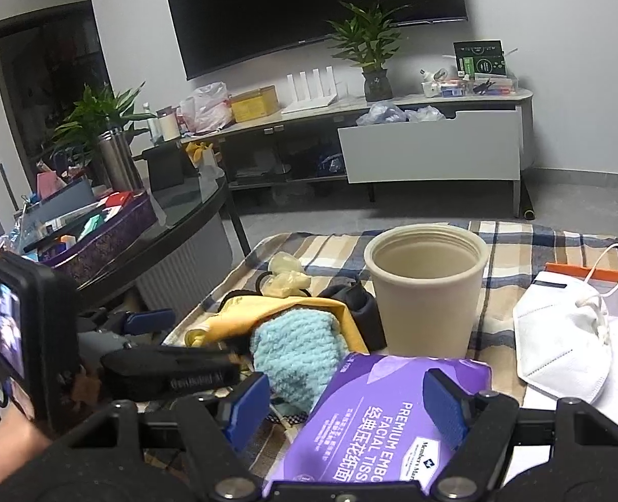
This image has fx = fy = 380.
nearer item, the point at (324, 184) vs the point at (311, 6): the point at (311, 6)
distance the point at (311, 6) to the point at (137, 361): 164 centimeters
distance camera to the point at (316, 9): 139 centimeters
